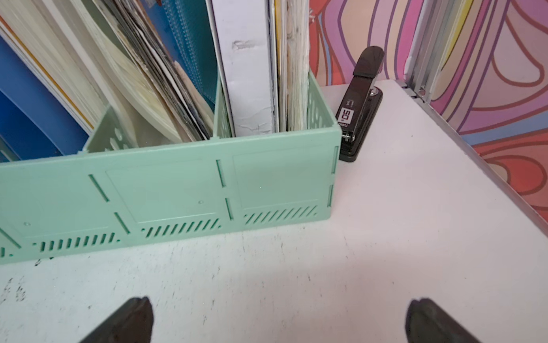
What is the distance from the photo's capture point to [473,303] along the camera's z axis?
185mm

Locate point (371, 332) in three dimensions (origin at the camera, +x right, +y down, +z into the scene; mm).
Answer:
(64, 99, 176)

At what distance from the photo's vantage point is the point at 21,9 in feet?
0.564

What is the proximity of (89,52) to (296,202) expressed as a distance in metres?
0.179

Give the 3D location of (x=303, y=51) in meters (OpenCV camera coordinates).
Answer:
(0.024, -0.093, 0.216)

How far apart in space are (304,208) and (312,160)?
48mm

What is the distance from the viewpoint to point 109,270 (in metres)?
0.217

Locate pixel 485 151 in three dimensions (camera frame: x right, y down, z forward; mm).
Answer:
(266, -24, 321)

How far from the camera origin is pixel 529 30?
9.92 inches

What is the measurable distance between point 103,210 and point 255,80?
149 mm

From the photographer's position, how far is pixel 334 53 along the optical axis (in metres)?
0.410

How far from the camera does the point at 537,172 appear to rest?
0.262m

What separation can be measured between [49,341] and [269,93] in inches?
8.84

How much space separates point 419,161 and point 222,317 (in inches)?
9.72

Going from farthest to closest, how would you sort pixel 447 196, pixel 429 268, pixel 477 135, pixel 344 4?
pixel 344 4
pixel 477 135
pixel 447 196
pixel 429 268

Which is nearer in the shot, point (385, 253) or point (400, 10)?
point (385, 253)

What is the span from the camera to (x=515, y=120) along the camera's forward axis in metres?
0.277

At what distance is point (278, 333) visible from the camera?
0.585 ft

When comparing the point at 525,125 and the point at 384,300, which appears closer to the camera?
the point at 384,300

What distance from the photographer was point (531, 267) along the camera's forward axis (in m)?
0.202

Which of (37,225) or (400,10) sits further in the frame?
(400,10)

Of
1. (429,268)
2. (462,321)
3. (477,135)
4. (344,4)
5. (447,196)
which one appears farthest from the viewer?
(344,4)

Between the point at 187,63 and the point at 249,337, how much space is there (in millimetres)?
193
